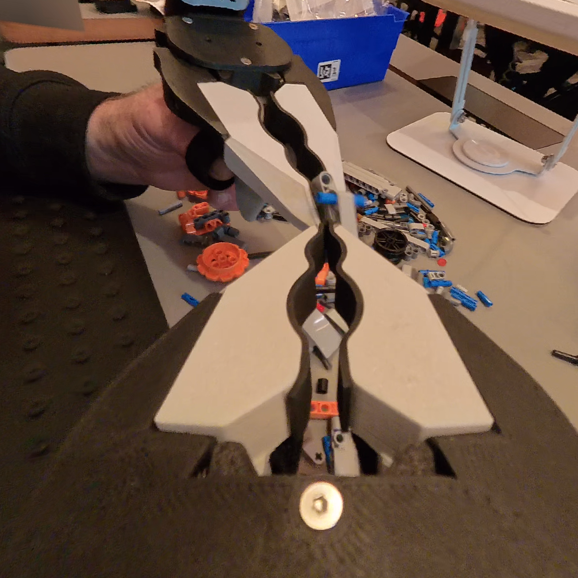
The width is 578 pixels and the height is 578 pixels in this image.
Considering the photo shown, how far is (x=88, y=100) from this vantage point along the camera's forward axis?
10.58 inches

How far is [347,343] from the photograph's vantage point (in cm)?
8.1

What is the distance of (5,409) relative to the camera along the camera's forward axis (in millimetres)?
212

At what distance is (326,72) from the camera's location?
1.675 ft

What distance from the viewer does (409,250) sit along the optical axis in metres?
0.313

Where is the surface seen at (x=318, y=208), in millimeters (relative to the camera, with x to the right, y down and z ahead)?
(15, -38, 161)

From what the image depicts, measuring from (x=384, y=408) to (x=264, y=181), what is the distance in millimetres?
123

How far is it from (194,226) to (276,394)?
10.70 inches

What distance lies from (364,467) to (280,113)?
0.668ft

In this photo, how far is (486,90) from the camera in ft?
1.914

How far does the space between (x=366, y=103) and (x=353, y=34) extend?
0.309 ft

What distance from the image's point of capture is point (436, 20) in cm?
233.1

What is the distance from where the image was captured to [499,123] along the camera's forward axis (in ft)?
1.645

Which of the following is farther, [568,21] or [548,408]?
[568,21]

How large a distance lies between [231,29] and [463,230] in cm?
27.3

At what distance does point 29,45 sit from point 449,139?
0.666 meters

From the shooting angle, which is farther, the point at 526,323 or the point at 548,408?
the point at 526,323

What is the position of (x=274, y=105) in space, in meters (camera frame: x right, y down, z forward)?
(-0.006, -0.100, 0.187)

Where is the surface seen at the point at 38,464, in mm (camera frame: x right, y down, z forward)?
(-119, 84, 196)

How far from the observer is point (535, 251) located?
0.329m
